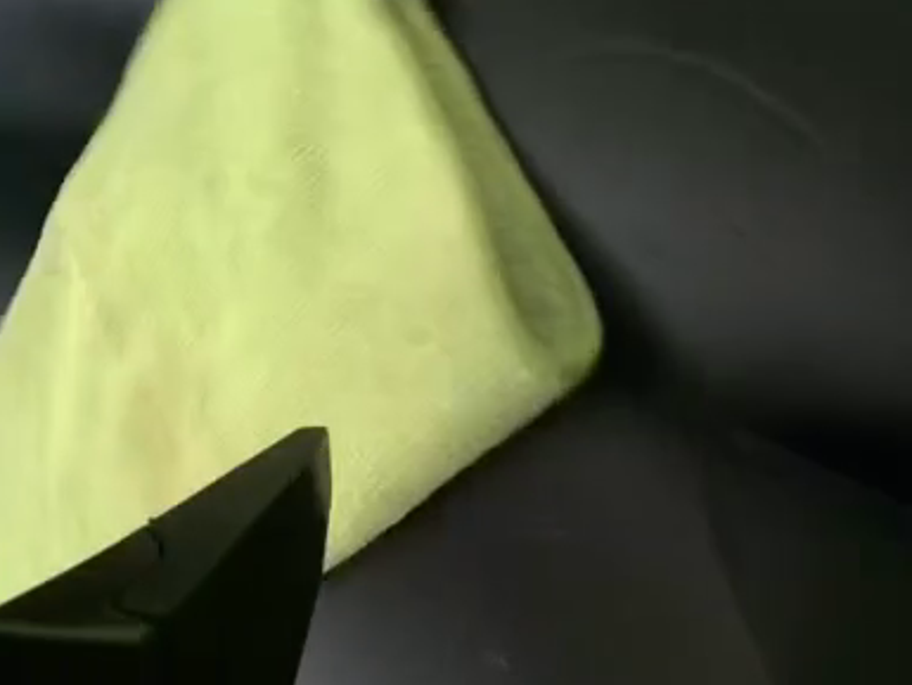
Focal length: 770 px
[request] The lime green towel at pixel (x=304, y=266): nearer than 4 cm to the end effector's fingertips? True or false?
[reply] False.
